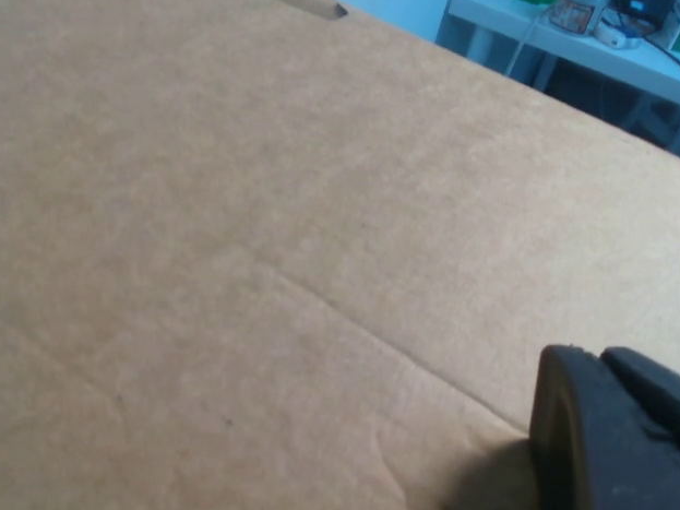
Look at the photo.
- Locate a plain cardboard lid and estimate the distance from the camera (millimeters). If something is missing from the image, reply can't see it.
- (265, 214), 173 mm
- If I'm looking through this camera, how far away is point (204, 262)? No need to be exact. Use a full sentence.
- Relative to the camera, point (204, 262) sits at a depth of 156 mm.
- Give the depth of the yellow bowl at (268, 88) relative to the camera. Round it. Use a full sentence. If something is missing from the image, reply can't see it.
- can't see it
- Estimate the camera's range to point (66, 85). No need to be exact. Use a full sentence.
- Along the camera's viewing axis, point (66, 85) is 195 mm out.
